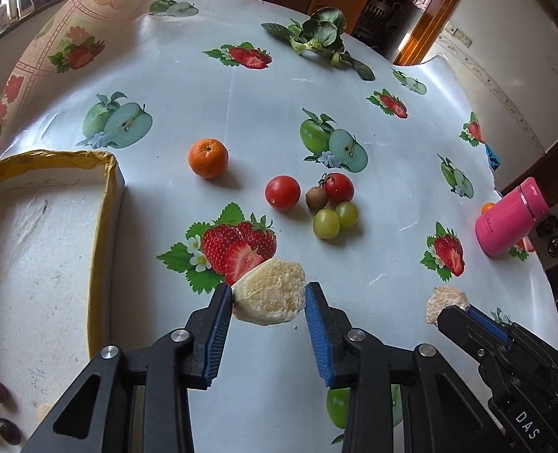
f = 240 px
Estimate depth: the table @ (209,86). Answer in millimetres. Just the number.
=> 241
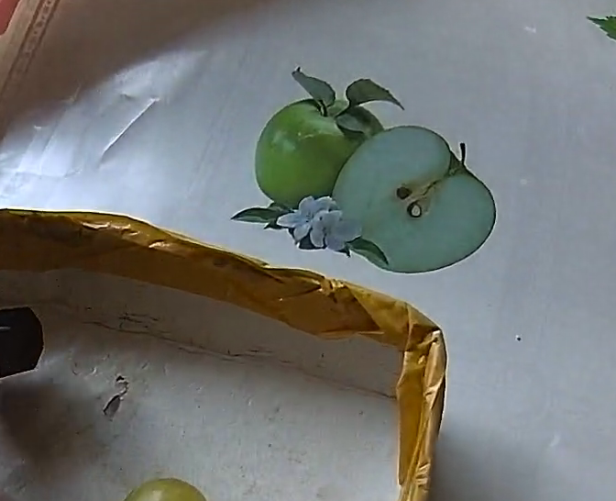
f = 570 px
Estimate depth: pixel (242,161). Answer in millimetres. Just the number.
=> 216
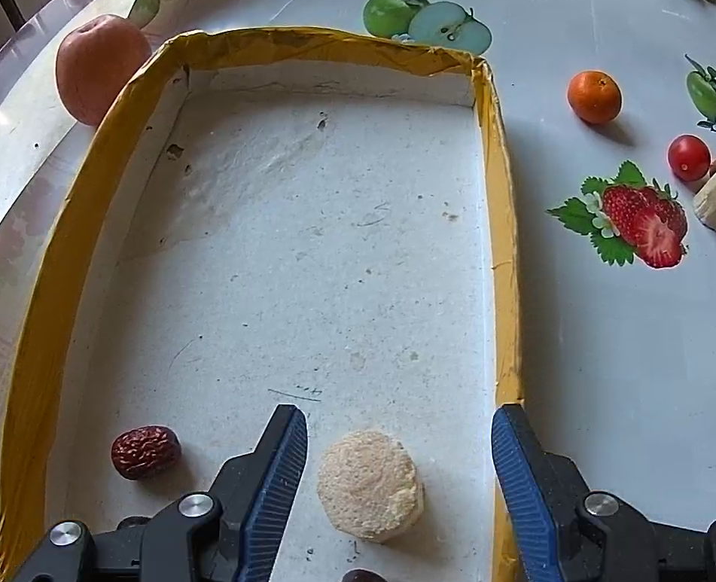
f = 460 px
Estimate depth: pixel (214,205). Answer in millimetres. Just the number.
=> 229
